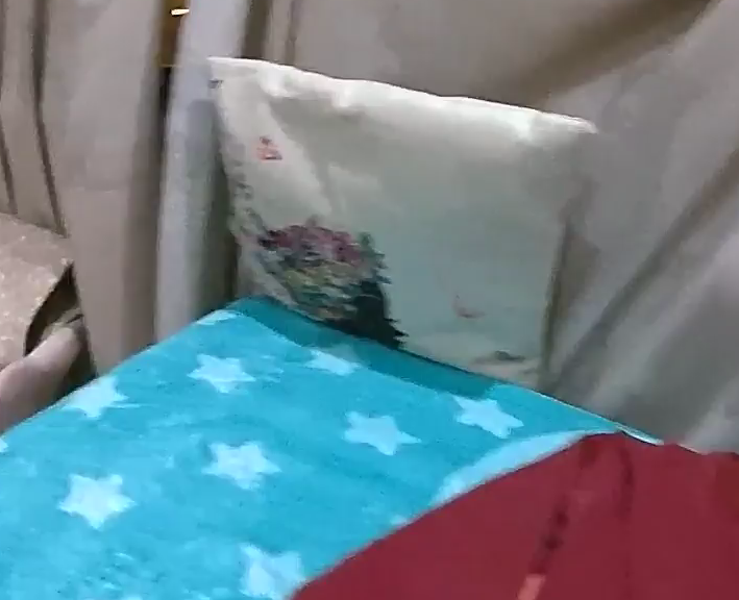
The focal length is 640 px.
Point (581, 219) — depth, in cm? 56.2 cm
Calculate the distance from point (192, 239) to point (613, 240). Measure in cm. 42.9 cm
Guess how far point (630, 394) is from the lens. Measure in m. 0.587 m
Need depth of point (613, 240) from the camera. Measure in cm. 54.4 cm
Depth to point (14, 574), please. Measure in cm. 33.0 cm
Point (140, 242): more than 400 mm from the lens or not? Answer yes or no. yes
